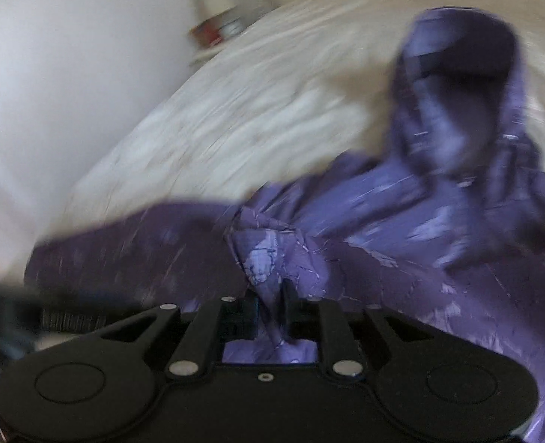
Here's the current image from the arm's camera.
1. Judging from the image, how far is the bedspread located at (248, 126) from the jacket located at (264, 261)? No need to be exact. Write numbers in words.
Three hundred thirty-seven millimetres.
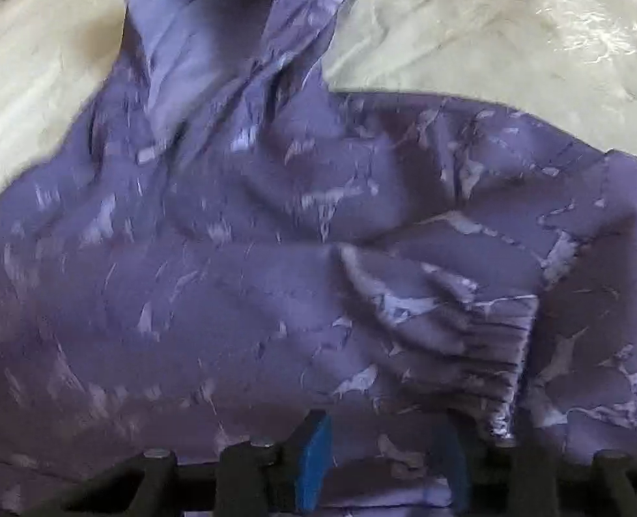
2. Judging from the image, how far is the hood located at (230, 1) from the spot at pixel (591, 190)? No need to be exact. Write numbers in words.
Three hundred twenty-four millimetres.
